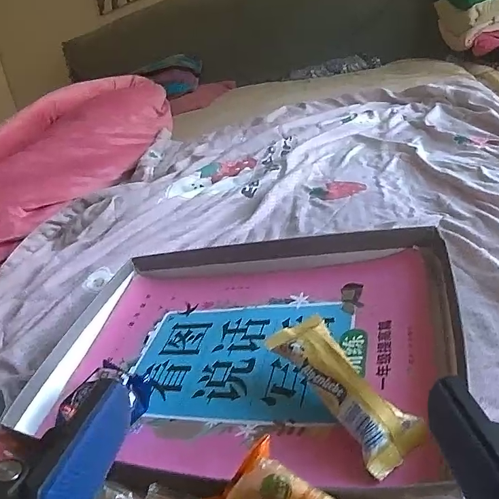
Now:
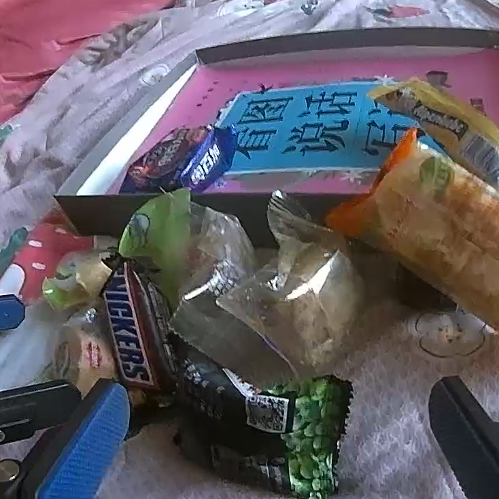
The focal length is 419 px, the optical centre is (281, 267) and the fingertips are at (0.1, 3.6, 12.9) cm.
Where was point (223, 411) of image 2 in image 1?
out of view
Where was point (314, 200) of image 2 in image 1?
[192, 483]
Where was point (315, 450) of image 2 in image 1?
out of view
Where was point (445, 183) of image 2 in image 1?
[284, 497]
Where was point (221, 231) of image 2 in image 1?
out of view
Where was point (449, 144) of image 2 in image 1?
[331, 406]
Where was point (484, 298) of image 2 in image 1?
out of view
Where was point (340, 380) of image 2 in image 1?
out of view
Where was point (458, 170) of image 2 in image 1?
[297, 483]
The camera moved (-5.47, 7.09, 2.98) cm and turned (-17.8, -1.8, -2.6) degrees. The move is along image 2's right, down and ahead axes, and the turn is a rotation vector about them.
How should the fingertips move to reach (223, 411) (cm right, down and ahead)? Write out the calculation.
In image 1: out of view, so can't triangulate
Estimated depth: about 12.9 cm
Right of the camera: about -1.9 cm
Down from the camera: about 4.6 cm
From the fingertips = (right, down, depth) - fingertips = (-1.9, 4.6, 12.9) - (0.1, 3.6, 12.9) = (-2.0, 1.0, 0.0) cm
Between the fingers? maybe
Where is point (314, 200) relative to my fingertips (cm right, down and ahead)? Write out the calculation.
In image 1: (192, 483)
Lens distortion: too large to triangulate
Estimated depth: about 17.8 cm
Right of the camera = (x - centre x) * depth / focal length = (314 - 281) * 17.8 / 419 = 1.4 cm
Down from the camera = (y - centre y) * depth / focal length = (200 - 267) * 17.8 / 419 = -2.8 cm
From the fingertips = (right, down, depth) - fingertips = (1.4, -2.8, 17.8) - (0.1, 3.6, 12.9) = (1.3, -6.4, 4.9) cm
Between the fingers? no
